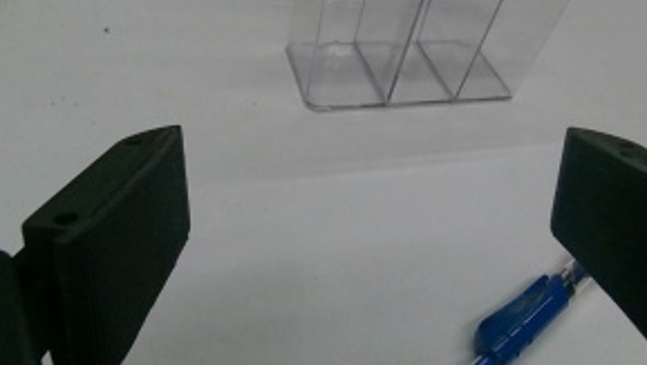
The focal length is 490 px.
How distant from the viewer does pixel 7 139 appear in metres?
0.207

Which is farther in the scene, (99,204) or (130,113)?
(130,113)

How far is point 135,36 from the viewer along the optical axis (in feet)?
0.872

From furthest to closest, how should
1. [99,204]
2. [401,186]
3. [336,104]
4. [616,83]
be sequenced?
[616,83], [336,104], [401,186], [99,204]

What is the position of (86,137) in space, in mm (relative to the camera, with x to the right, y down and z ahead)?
(-104, -20, 215)

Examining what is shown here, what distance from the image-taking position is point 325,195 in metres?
0.216

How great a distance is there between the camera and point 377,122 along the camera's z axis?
253 millimetres

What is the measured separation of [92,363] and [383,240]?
0.476 ft

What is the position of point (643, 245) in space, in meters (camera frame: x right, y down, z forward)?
(0.056, 0.011, 0.083)

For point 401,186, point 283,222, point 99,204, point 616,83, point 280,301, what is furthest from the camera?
point 616,83

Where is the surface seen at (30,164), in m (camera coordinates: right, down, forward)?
(-0.119, -0.007, 0.201)

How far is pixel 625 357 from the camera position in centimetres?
18.7

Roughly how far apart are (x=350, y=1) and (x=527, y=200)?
0.127m

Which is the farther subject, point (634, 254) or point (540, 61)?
point (540, 61)

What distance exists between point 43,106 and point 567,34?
33.5 centimetres

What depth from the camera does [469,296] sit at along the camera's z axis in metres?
0.194

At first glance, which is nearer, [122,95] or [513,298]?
[513,298]

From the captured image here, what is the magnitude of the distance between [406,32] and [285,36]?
0.089m

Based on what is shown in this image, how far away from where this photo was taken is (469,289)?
7.70 inches

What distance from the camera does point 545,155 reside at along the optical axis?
0.839 ft

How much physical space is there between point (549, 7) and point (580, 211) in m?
0.175

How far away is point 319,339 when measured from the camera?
17.3 centimetres

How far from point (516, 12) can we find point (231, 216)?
6.53 inches
